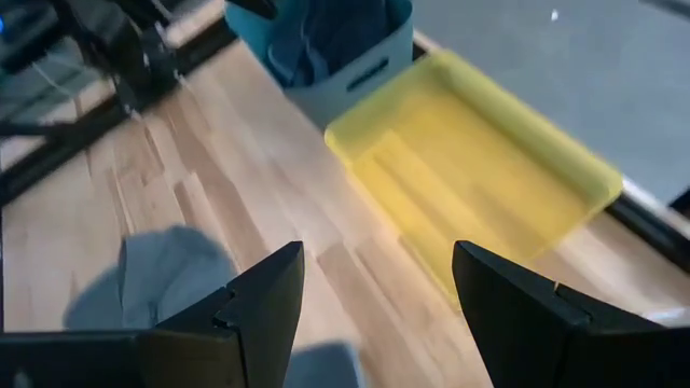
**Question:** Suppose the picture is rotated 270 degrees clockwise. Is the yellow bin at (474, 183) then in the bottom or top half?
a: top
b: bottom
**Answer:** a

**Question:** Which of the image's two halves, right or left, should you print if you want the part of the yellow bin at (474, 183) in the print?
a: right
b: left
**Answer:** a

